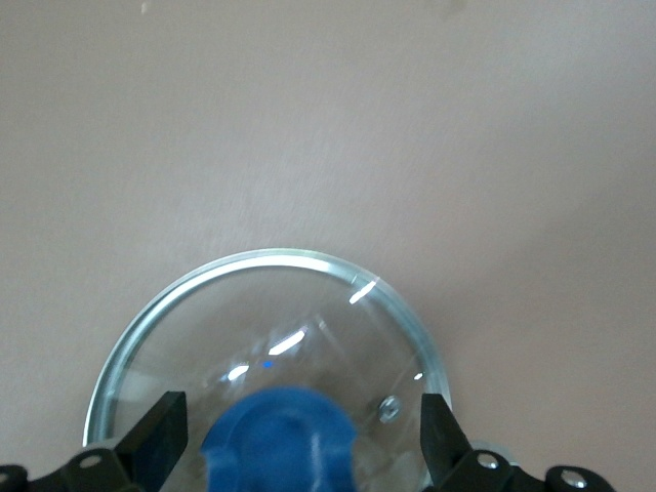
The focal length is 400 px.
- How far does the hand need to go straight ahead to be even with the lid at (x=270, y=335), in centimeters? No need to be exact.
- 3 centimeters
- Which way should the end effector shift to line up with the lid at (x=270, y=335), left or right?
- Left
